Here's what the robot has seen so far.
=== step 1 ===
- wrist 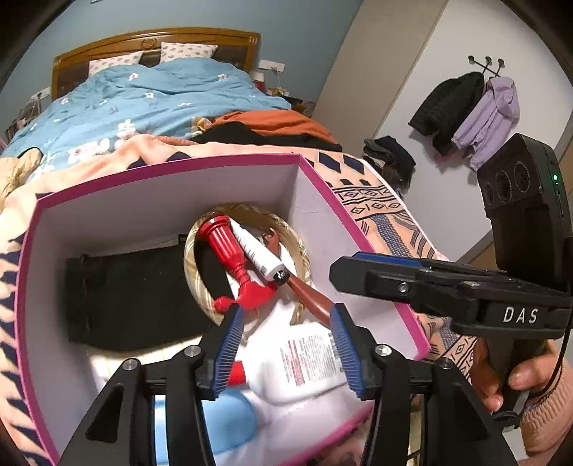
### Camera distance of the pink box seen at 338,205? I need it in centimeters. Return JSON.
{"result_cm": 20.2}

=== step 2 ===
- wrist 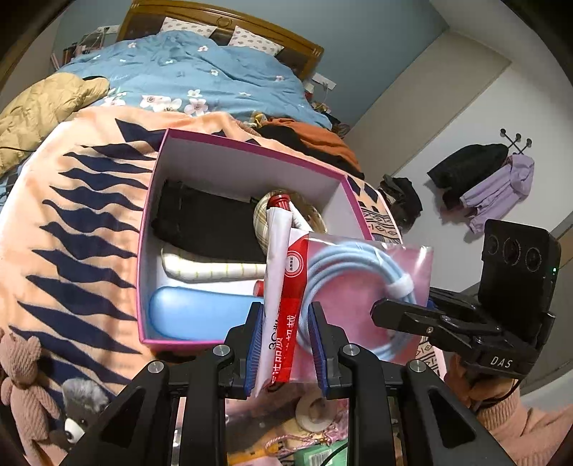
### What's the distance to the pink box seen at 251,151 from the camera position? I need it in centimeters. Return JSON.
{"result_cm": 27.4}

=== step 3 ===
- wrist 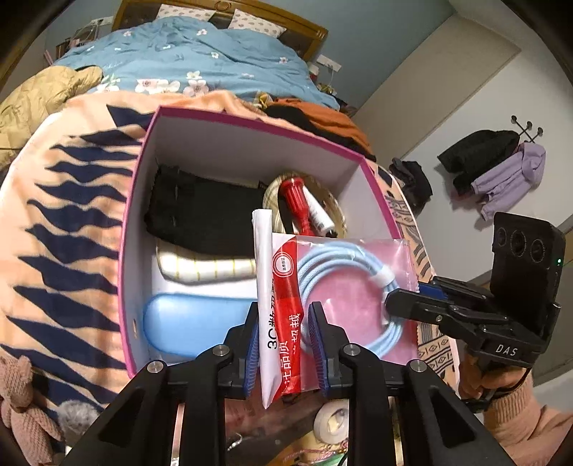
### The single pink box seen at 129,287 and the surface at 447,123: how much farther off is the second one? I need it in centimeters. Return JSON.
{"result_cm": 106.1}

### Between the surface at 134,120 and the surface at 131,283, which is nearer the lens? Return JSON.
{"result": "surface at 131,283"}

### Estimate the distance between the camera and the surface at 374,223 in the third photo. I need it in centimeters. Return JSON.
{"result_cm": 29.0}

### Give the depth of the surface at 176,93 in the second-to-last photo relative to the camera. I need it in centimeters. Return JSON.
{"result_cm": 52.2}

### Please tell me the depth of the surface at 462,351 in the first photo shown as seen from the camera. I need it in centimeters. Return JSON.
{"result_cm": 27.7}

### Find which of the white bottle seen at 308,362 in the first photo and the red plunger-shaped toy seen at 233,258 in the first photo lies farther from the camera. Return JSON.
{"result": "red plunger-shaped toy"}

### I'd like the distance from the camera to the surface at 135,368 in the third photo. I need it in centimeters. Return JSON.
{"result_cm": 8.8}

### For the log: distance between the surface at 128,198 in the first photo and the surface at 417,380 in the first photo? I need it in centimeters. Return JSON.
{"result_cm": 24.0}

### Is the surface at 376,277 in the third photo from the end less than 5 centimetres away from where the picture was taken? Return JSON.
{"result": false}

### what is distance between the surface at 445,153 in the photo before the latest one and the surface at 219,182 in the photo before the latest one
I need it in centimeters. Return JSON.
{"result_cm": 178.6}

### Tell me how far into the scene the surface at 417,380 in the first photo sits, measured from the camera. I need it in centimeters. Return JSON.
{"result_cm": 6.1}

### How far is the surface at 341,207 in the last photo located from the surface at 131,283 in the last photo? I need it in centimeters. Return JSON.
{"result_cm": 30.8}

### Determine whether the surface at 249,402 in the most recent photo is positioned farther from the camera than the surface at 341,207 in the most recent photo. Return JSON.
{"result": false}

